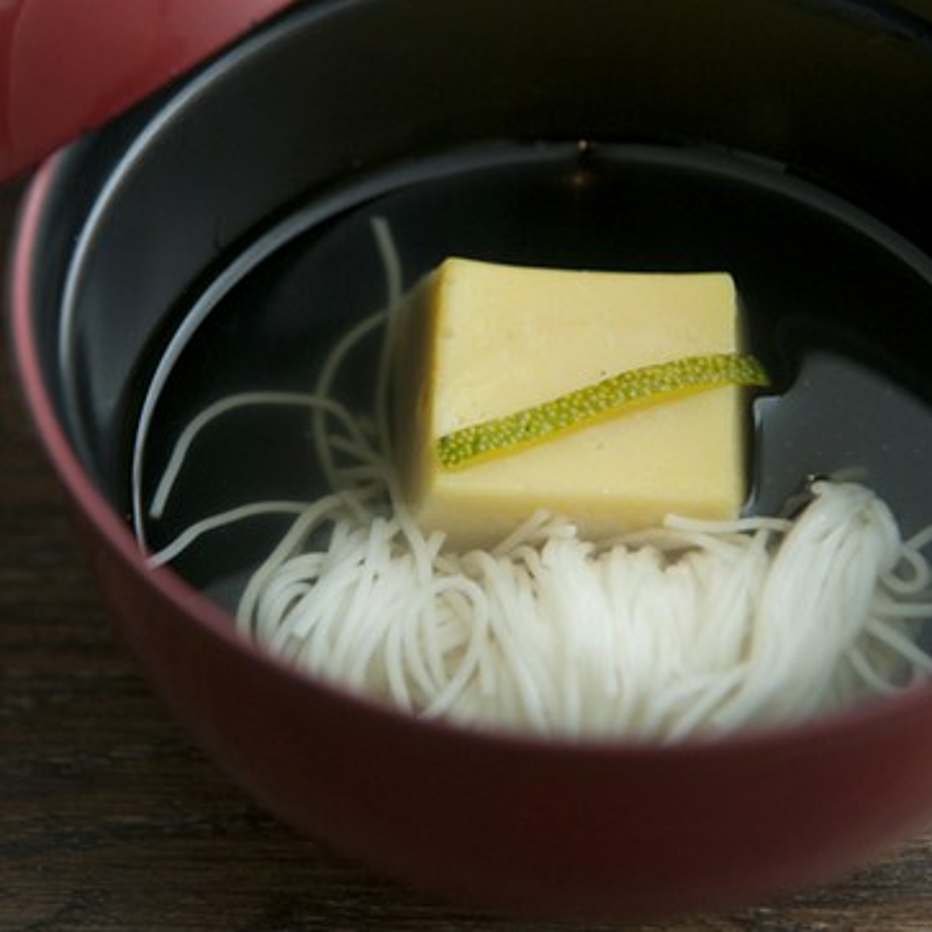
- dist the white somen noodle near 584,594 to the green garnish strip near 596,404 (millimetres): 20
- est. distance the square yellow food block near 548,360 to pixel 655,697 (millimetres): 40
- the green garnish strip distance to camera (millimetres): 300
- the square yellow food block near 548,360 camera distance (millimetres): 307
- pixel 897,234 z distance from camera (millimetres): 326
